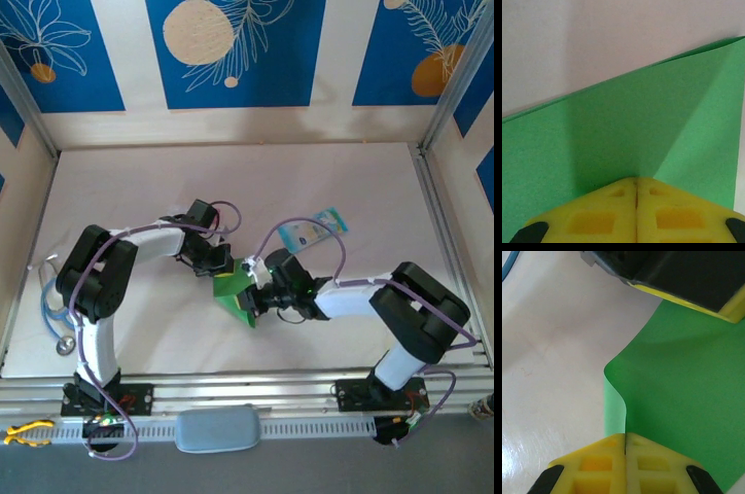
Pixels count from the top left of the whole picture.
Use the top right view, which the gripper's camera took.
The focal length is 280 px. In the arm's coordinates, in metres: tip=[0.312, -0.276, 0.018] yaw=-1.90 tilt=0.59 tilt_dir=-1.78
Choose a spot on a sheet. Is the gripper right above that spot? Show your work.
Sheet: pixel (618, 131)
Going straight down, the gripper lands at: (635, 189)
Offset right in the image ≈ -0.006 m
Offset up in the image ≈ 0.026 m
Image right, in the arm's axes = (cos(yaw), sin(yaw)) = (cos(-1.90), sin(-1.90)) = (-0.323, -0.946)
Image up, in the arm's axes = (-sin(yaw), cos(yaw)) = (0.946, -0.323)
Move = offset right * image right + offset up * image up = -0.006 * (-0.323, -0.946) + 0.026 * (0.946, -0.323) = (0.027, -0.003) m
New position = tip + move = (0.312, -0.276) + (0.027, -0.003) = (0.339, -0.279) m
Length of the move = sqrt(0.027^2 + (-0.003)^2) = 0.027 m
Lined up (within 0.02 m)? 0.027 >= 0.02, so no
